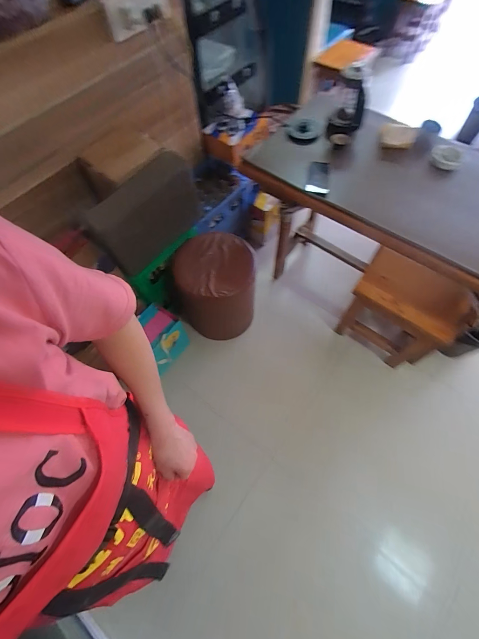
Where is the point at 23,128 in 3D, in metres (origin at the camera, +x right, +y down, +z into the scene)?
(-0.636, -0.560, 0.845)

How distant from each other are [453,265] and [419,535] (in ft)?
4.885

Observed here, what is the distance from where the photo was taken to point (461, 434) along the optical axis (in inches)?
67.16

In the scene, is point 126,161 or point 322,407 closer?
point 126,161

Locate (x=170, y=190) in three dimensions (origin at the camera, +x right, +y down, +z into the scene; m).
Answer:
(-0.249, -0.469, 1.042)

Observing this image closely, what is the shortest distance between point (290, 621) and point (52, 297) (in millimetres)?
1802

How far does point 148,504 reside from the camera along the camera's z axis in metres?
0.429

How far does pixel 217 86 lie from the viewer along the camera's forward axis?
4.447 ft

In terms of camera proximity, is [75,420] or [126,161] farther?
[126,161]

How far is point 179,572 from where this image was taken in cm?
140.0

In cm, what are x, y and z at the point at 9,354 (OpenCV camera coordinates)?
(-14.3, 2.1, 17.8)

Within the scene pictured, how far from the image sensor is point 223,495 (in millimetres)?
1697

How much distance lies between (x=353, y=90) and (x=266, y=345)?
1468 mm

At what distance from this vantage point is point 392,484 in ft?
5.594

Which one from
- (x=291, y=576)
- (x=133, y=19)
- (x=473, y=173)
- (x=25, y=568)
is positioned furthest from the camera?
(x=291, y=576)

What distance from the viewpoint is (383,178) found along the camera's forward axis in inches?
45.32

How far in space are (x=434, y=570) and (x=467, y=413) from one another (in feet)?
2.799

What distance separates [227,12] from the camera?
1.181m

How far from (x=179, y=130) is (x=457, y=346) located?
164.8 cm

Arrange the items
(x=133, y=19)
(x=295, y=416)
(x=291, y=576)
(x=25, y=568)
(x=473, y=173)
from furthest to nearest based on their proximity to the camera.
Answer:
(x=295, y=416)
(x=291, y=576)
(x=473, y=173)
(x=133, y=19)
(x=25, y=568)

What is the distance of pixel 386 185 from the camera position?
115.8 cm

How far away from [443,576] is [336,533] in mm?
498

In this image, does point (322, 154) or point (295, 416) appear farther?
point (295, 416)
